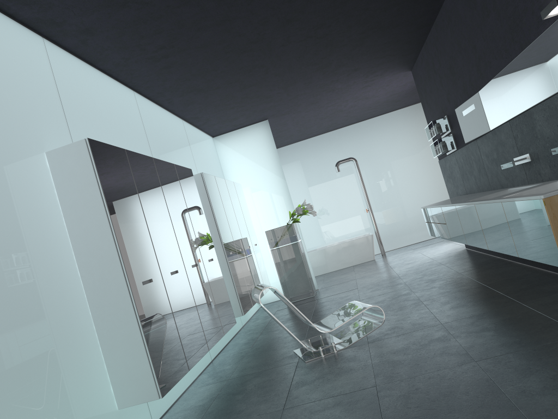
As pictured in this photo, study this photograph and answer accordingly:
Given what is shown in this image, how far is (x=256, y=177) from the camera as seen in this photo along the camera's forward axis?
1036cm

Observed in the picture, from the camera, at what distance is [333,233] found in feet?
45.8

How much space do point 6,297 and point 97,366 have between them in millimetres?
1058

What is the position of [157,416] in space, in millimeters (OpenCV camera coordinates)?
(-1151, 1854, 4564)

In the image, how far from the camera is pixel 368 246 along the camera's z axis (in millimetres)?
12678

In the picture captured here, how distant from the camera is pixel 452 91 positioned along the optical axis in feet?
24.7

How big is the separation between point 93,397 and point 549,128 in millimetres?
4748

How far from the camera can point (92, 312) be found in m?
3.99

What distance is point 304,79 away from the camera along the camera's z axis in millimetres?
8341

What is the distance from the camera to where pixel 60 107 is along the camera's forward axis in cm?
451

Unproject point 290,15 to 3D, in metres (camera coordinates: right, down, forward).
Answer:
(0.13, -2.40, 5.68)

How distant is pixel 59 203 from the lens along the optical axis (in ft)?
13.2

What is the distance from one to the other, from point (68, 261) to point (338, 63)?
224 inches

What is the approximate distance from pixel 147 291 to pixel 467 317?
3.18 m

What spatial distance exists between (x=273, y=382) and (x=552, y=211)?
2.88 meters

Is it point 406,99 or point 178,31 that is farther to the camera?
point 406,99

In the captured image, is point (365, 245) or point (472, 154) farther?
point (365, 245)

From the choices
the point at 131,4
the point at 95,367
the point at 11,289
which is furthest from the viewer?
the point at 131,4

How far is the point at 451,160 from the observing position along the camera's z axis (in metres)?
8.79

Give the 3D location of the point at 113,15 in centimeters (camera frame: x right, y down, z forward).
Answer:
(-156, -193, 457)

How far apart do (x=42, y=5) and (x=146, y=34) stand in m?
1.19

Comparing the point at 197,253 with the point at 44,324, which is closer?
the point at 44,324

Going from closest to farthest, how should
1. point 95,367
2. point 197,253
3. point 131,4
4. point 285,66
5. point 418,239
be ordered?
point 95,367, point 131,4, point 197,253, point 285,66, point 418,239
